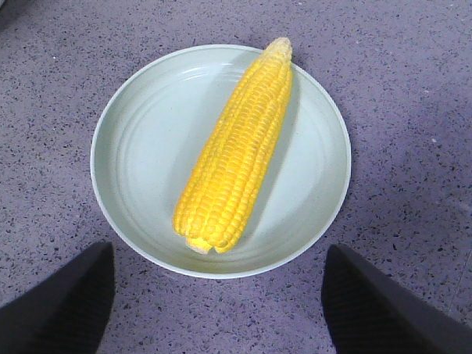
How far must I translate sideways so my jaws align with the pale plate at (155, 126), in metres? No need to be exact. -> 0.05 m left.
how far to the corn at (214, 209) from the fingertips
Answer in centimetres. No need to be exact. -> 13 cm.
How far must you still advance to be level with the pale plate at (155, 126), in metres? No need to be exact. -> 0.21 m.
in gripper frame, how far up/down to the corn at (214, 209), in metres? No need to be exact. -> 0.04 m down.
